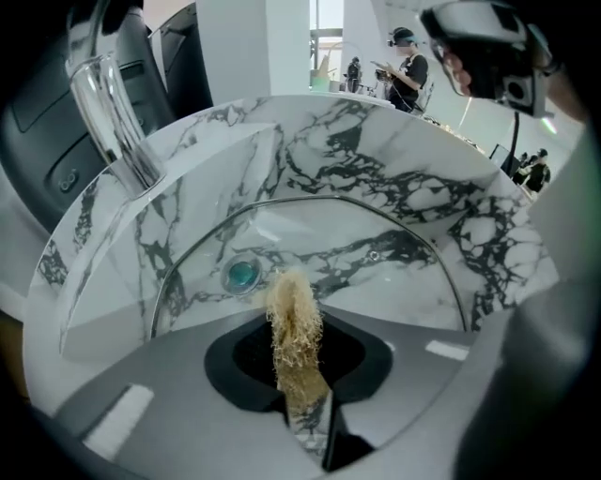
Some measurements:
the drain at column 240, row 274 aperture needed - 6.0 cm
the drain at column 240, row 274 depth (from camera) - 18.2 cm
